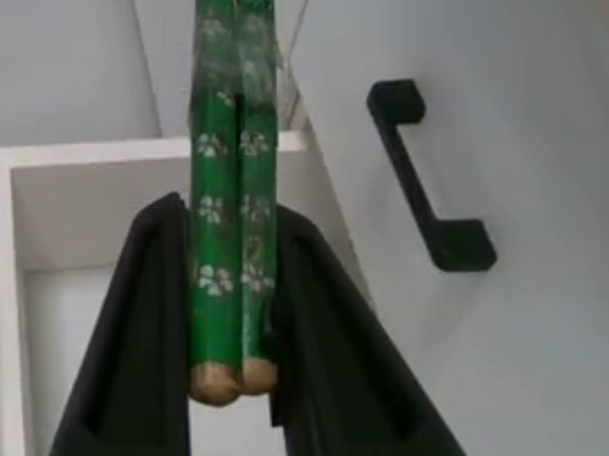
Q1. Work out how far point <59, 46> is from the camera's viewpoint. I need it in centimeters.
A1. 117.9 centimeters.

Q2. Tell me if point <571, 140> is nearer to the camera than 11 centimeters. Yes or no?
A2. No

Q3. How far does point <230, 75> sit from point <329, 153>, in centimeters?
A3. About 34.5 centimeters.

